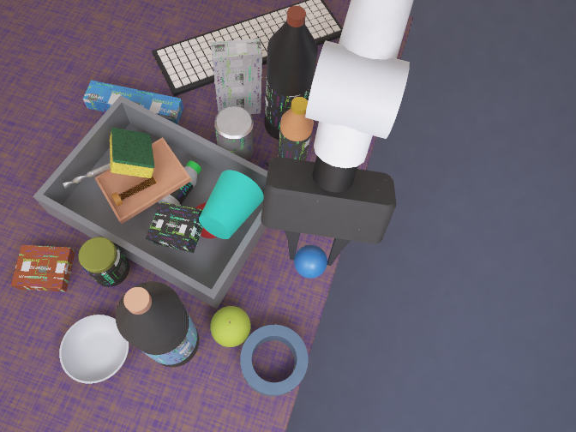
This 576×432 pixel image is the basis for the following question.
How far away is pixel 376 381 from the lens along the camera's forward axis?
155.6cm

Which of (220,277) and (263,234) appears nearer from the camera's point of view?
(220,277)

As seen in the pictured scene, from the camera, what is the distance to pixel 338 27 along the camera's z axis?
1.17 m

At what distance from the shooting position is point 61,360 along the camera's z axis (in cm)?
81.4

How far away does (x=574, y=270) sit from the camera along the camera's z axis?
1754 millimetres

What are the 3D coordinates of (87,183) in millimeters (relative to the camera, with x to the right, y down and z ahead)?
(-400, -66, 976)

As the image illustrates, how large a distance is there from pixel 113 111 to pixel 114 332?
425 millimetres

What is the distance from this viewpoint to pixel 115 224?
0.95m

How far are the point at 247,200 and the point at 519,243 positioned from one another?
1.31m

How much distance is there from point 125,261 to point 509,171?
1.55 meters

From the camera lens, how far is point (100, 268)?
0.81 meters

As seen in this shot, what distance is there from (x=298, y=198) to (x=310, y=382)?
1165 millimetres

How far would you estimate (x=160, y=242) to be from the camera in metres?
0.86

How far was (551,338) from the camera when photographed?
5.415 feet

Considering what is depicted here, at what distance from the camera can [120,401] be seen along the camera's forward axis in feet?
2.70

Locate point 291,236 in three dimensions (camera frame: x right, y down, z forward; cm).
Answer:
(0.4, 2.4, 59.2)

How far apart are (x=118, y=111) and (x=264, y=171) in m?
0.32

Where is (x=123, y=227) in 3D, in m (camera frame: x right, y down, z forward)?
(-0.318, 0.022, 0.944)

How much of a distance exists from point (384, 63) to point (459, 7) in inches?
82.83
